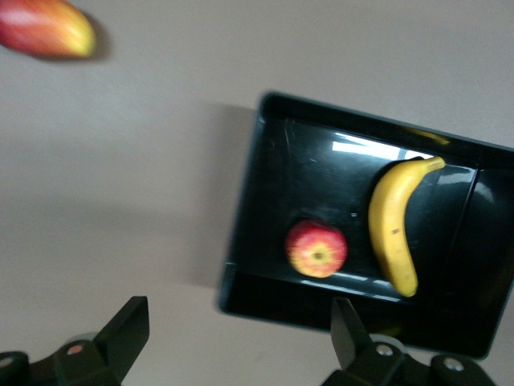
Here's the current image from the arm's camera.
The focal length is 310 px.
> A curtain is raised over the photo from its bottom edge. Which of the long curved yellow banana at (x=393, y=226) or the oblong red-yellow mango at (x=45, y=28) gets covered first?
[A] the long curved yellow banana
[B] the oblong red-yellow mango
[A] the long curved yellow banana
> Passing an item from the spot of the long curved yellow banana at (x=393, y=226) to the spot of the oblong red-yellow mango at (x=45, y=28), which image direction does it move: left or right?
[A] left
[B] right
[A] left
> If the camera image were mistakenly flipped horizontally, would the long curved yellow banana at (x=393, y=226) appear to the right or left of the gripper?
[A] right
[B] left
[B] left
